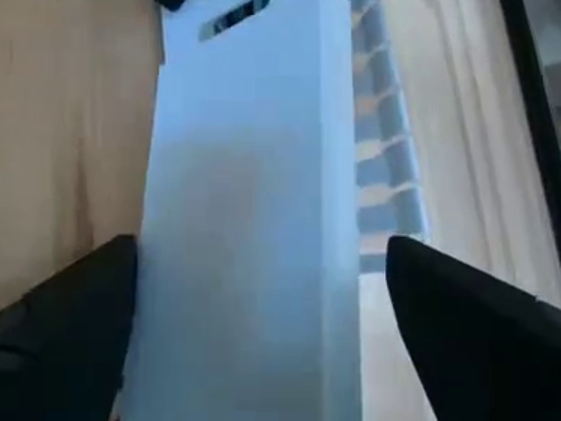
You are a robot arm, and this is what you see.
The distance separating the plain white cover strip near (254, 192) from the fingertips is 0.019 metres.
